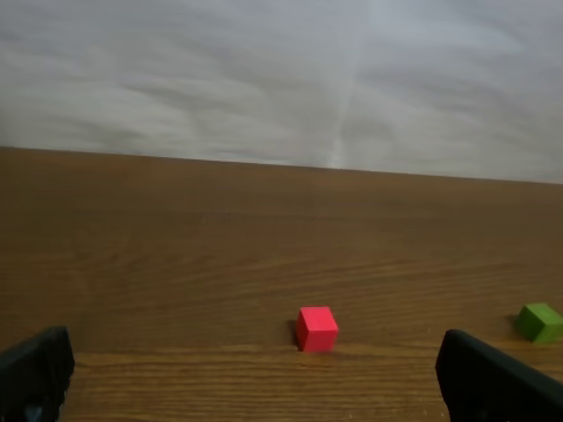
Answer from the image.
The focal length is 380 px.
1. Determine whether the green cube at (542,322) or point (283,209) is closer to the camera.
green cube at (542,322)
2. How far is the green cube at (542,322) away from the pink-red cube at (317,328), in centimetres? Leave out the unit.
22.5
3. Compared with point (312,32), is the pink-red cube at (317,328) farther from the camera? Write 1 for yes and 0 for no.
0
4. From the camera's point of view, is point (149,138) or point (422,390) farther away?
point (149,138)
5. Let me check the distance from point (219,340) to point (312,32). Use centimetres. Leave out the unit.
45.9
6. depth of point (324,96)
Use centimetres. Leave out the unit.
62.2
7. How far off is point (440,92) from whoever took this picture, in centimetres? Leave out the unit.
65.9
